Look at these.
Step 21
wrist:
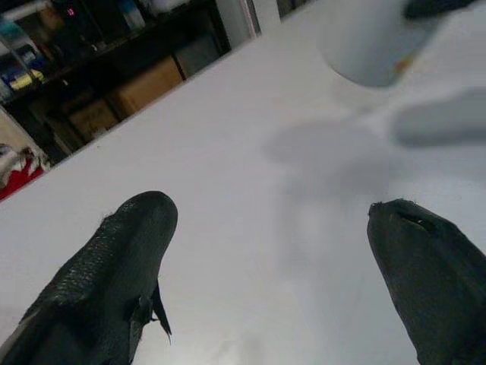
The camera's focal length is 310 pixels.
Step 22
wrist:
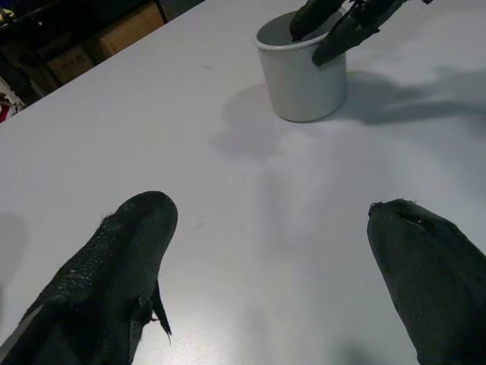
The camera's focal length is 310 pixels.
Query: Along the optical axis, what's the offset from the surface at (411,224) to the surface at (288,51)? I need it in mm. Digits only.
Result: 167
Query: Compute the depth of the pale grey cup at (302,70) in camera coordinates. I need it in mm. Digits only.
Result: 258
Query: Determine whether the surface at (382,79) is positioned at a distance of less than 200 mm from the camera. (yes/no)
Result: No
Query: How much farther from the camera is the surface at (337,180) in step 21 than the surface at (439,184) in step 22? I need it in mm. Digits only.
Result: 67
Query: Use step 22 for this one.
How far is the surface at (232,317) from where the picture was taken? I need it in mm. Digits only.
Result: 193
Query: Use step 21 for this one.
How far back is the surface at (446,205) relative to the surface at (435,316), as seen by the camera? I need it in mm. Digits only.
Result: 155
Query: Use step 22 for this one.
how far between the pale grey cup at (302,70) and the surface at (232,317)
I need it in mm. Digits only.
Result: 198
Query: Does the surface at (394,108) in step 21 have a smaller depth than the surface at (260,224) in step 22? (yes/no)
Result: No
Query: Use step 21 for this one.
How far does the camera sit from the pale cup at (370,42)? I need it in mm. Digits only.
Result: 215
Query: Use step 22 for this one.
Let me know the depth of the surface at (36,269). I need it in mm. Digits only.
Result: 266
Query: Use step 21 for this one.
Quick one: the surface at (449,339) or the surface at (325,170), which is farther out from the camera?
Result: surface at (325,170)
